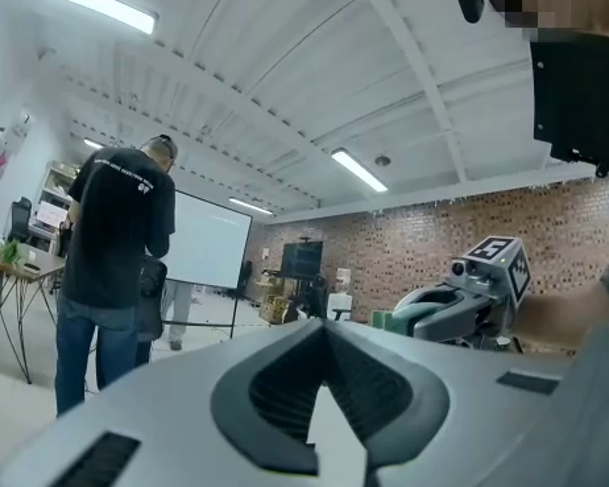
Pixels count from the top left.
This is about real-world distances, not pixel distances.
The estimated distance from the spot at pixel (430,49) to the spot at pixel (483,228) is 2.903 m.
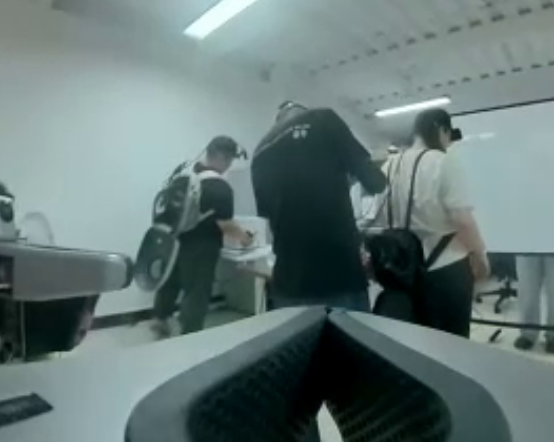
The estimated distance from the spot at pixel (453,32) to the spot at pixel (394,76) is 1.576 m.
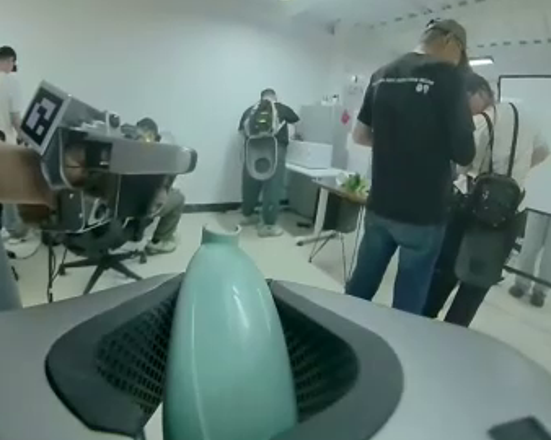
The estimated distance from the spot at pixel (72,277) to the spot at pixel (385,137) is 2.561 m.
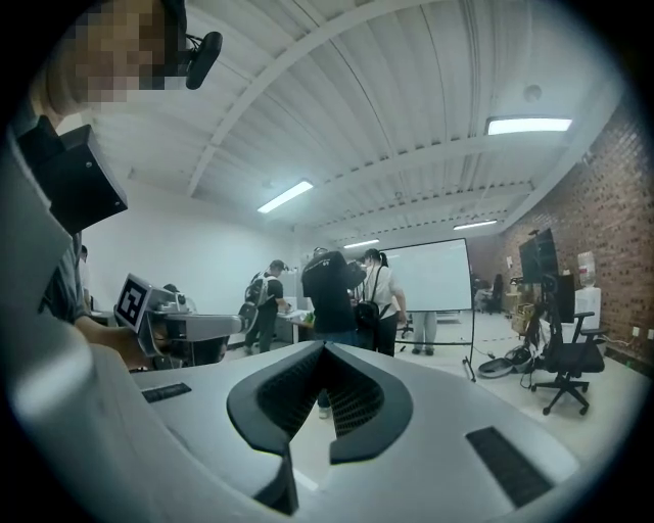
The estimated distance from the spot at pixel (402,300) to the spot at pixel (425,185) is 2.743 m.
